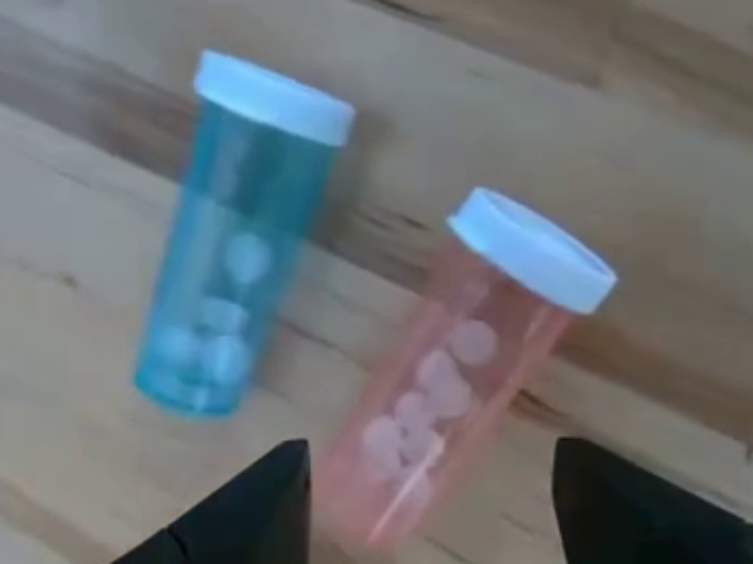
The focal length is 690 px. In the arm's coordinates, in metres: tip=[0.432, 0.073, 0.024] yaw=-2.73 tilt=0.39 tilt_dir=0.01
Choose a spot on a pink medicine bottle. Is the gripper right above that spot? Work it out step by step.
Pink medicine bottle: at (409, 450)
Where the gripper would land: (480, 416)
Error right in the picture ≈ -0.014 m
Error up in the picture ≈ -0.008 m
Picture right, in the arm's axes = (cos(yaw), sin(yaw)) = (cos(-2.73), sin(-2.73)) = (-0.916, -0.400)
Picture up, in the arm's axes = (-sin(yaw), cos(yaw)) = (0.400, -0.916)
Move = error right · picture right + error up · picture up = -0.014 · (-0.916, -0.400) + (-0.008) · (0.400, -0.916) = (0.010, 0.013) m
New position = tip + move = (0.432, 0.073) + (0.010, 0.013) = (0.442, 0.086) m
Length of the move = √(0.010² + 0.013²) = 0.016 m
Lined up (within 0.02 m)? 0.016 < 0.02, so yes
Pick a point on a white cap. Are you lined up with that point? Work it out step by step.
White cap: at (262, 94)
Where the gripper would land: (480, 416)
Error right in the picture ≈ -0.036 m
Error up in the picture ≈ 0.058 m
Picture right, in the arm's axes = (cos(yaw), sin(yaw)) = (cos(-2.73), sin(-2.73)) = (-0.916, -0.400)
Picture up, in the arm's axes = (-sin(yaw), cos(yaw)) = (0.400, -0.916)
Move = error right · picture right + error up · picture up = -0.036 · (-0.916, -0.400) + 0.058 · (0.400, -0.916) = (0.056, -0.039) m
New position = tip + move = (0.432, 0.073) + (0.056, -0.039) = (0.488, 0.034) m
Length of the move = √(0.056² + (-0.039)²) = 0.068 m
Lined up (within 0.02 m)? 0.068 ≥ 0.02, so no
